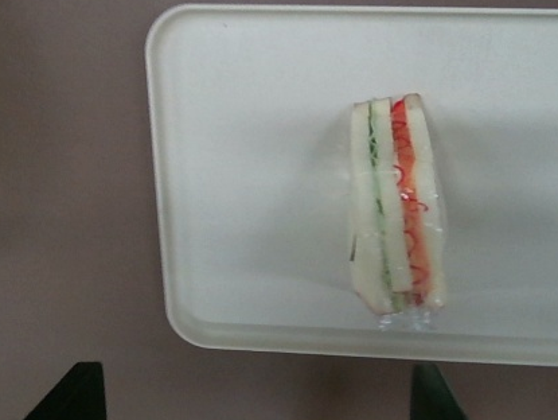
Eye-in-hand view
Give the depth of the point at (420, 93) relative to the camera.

~354 mm.

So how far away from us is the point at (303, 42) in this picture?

~352 mm.

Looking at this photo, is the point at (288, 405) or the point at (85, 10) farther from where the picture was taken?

The point at (288, 405).

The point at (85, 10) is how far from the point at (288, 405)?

~354 mm.

